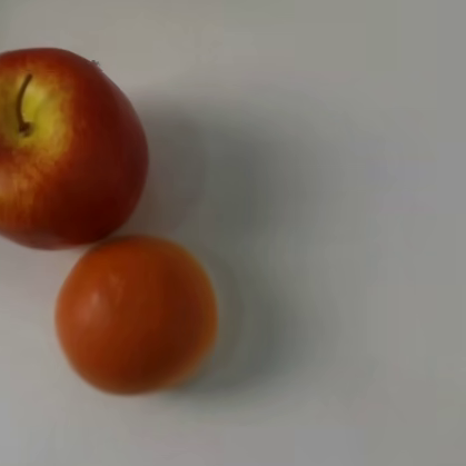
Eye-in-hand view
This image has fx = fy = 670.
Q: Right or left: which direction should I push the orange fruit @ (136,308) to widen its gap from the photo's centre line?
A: left
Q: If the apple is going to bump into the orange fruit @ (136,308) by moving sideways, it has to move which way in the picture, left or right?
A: right
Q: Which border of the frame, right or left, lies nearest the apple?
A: left
